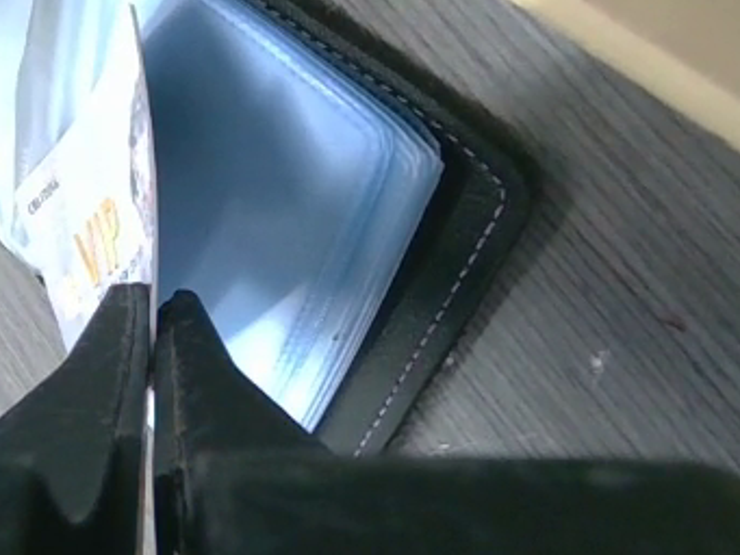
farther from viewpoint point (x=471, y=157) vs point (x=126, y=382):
point (x=471, y=157)
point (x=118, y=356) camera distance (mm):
106
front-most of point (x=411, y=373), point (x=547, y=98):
point (x=547, y=98)
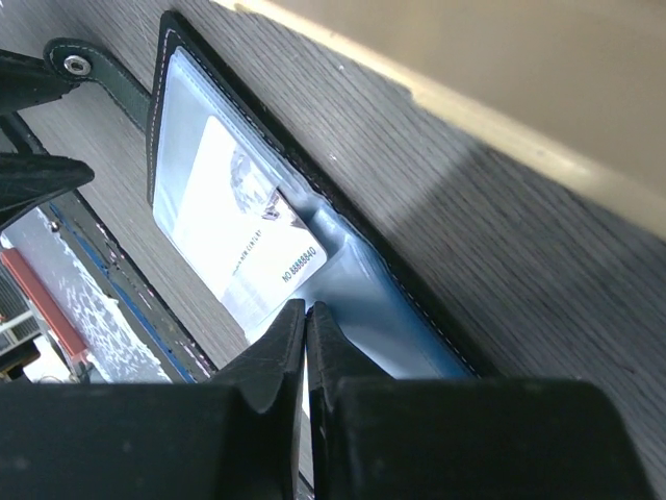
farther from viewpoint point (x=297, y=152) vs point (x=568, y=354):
point (x=297, y=152)
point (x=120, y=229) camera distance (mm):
276
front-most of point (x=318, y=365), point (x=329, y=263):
point (x=318, y=365)
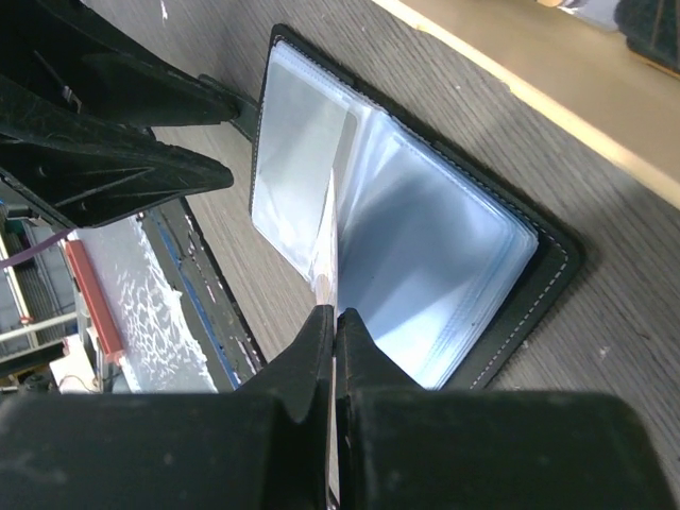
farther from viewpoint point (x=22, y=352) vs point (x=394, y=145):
point (x=22, y=352)
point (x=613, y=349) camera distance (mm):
123
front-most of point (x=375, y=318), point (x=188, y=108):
point (x=375, y=318)
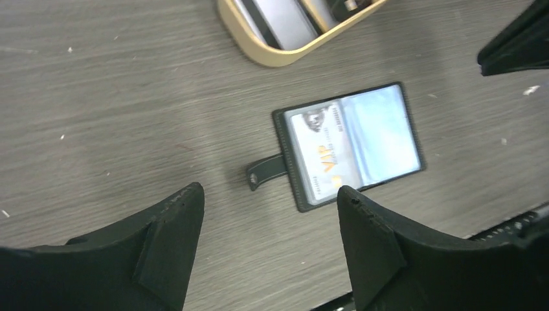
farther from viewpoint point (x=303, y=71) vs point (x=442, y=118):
point (x=442, y=118)
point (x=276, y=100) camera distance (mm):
277
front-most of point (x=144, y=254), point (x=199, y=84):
point (x=144, y=254)
